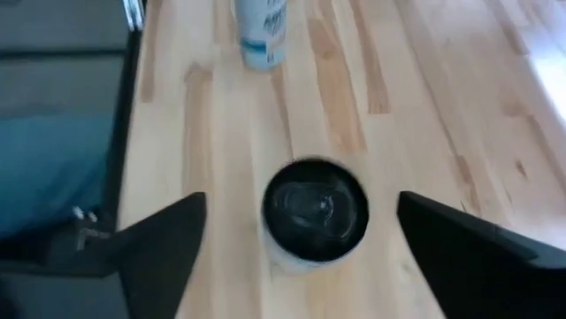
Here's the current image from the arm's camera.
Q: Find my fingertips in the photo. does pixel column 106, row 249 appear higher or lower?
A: Lower.
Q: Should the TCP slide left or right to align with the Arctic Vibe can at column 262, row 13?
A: Left.
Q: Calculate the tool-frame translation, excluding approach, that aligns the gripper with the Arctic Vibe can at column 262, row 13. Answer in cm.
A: 3.0 centimeters to the left and 9.0 centimeters up.
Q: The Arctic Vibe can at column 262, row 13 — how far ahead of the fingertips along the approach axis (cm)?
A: About 23.1 centimeters.
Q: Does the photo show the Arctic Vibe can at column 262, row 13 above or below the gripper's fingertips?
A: Above.
